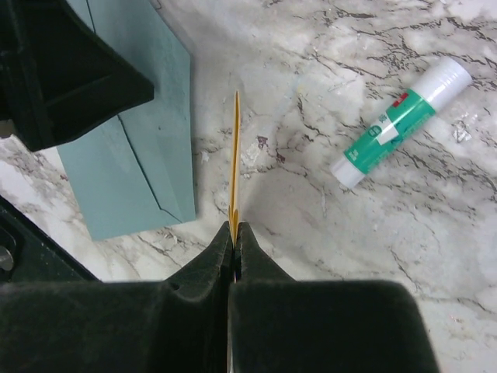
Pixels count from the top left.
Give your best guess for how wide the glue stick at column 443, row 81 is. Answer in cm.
About 1.8 cm.
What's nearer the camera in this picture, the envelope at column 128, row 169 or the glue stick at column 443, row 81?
The glue stick.
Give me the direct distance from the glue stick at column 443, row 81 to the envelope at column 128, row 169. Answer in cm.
About 22.7 cm.
